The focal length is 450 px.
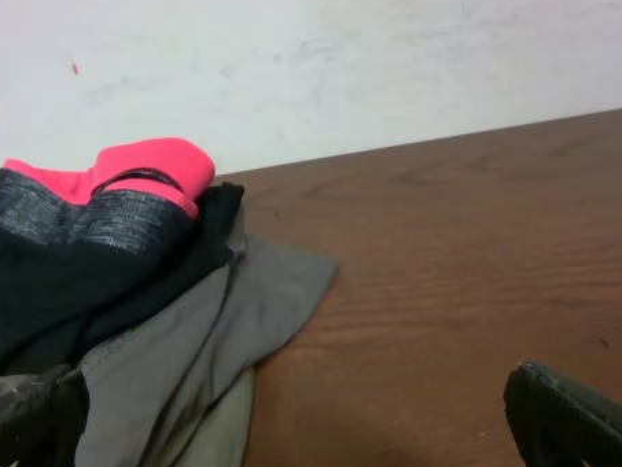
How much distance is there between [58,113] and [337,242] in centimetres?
39.1

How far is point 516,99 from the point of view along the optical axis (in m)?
0.620

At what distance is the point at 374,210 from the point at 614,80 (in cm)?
42.4

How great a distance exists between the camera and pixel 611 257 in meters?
0.379

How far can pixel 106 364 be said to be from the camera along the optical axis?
0.220 meters

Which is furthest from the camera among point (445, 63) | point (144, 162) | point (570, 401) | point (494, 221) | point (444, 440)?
point (445, 63)

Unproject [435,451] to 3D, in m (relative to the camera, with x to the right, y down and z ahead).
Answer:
(0.071, 0.124, 0.256)

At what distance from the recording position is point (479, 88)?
0.604 metres

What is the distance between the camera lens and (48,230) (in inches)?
9.59

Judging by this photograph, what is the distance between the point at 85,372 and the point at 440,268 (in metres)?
0.286

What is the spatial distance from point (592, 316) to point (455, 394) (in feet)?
0.417

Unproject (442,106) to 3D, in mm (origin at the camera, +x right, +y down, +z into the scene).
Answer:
(179, -173, 610)

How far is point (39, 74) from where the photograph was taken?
520 millimetres

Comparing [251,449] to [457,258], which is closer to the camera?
[251,449]

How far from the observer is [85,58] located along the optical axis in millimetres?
518

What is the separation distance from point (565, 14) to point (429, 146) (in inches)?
9.16

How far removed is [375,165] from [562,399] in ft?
1.705

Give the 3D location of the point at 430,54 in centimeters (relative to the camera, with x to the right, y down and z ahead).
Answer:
(15.3, -23.0, 57.2)

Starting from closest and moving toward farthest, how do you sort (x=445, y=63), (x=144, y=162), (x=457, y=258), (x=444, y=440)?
(x=444, y=440), (x=144, y=162), (x=457, y=258), (x=445, y=63)

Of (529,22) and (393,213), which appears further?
(529,22)

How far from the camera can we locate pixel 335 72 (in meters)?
0.566

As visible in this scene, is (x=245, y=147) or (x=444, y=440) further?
(x=245, y=147)

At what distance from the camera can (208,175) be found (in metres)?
0.329
